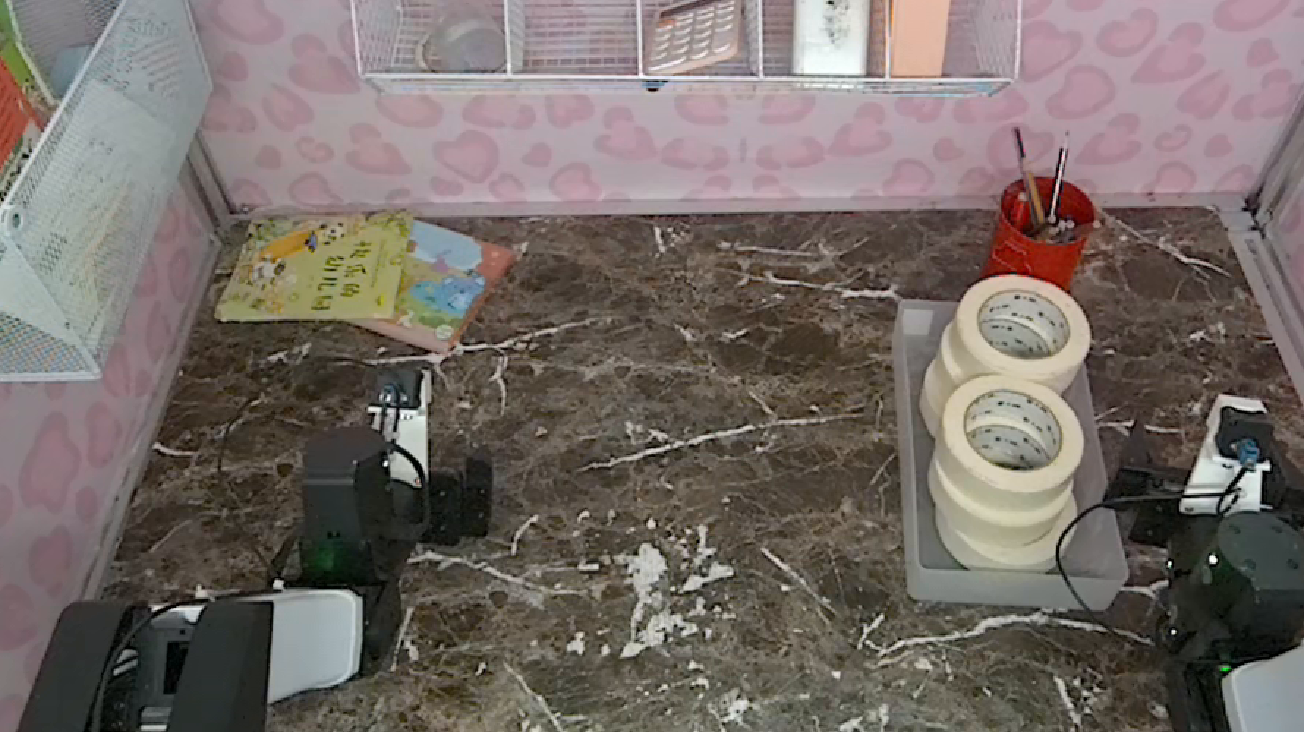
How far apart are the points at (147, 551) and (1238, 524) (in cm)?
88.3
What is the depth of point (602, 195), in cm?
127.4
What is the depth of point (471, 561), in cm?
96.8
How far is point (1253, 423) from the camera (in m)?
0.768
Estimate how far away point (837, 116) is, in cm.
118.8
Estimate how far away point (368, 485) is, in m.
0.751
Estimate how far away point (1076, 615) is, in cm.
92.7
